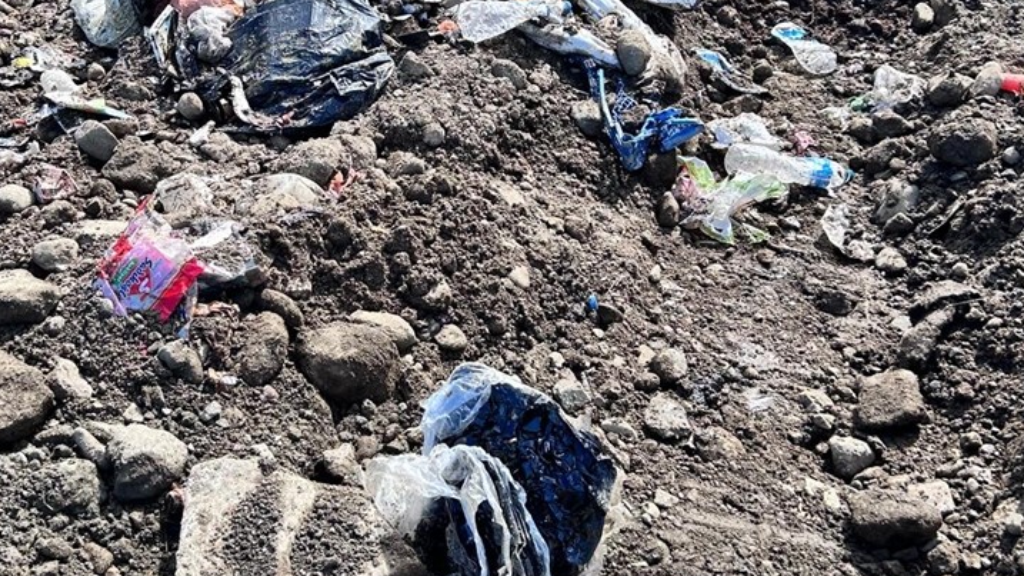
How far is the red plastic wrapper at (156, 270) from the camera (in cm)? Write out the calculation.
Edges: (118, 236), (190, 303)
Physical size ≈ 23.2 cm
Size in pixels = √((190 − 118)² + (303 − 236)²) = 98 px
Focal length ≈ 1230 px
Depth = focal length × physical size / size in pixels = 1230 × 23.2 / 98 = 291.2 cm
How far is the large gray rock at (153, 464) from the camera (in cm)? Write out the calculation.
Edges: (107, 460), (189, 460)
Physical size ≈ 17.1 cm
Size in pixels = 189 − 107 = 82 px
Depth = focal length × physical size / size in pixels = 1230 × 17.1 / 82 = 256.5 cm
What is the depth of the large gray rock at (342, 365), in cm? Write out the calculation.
Edges: (297, 363), (401, 363)
Physical size ≈ 24.3 cm
Size in pixels = 401 − 297 = 104 px
Depth = focal length × physical size / size in pixels = 1230 × 24.3 / 104 = 287.4 cm
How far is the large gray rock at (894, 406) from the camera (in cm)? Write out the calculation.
Edges: (853, 410), (926, 410)
Physical size ≈ 18.4 cm
Size in pixels = 926 − 853 = 73 px
Depth = focal length × physical size / size in pixels = 1230 × 18.4 / 73 = 310.0 cm
